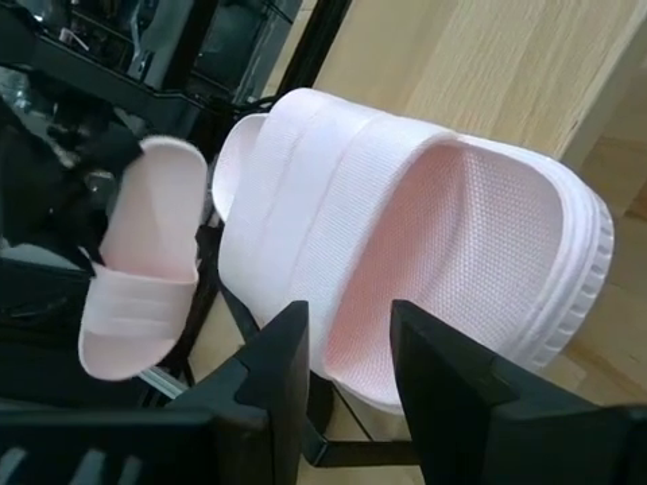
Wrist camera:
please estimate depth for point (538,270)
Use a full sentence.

In camera coordinates, point (538,270) has a depth of 10.6 cm.

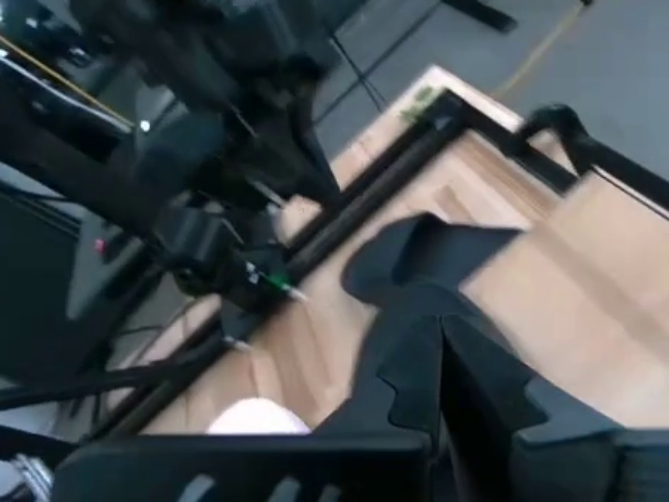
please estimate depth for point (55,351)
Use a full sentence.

In camera coordinates, point (55,351) has a depth of 293.4 cm.

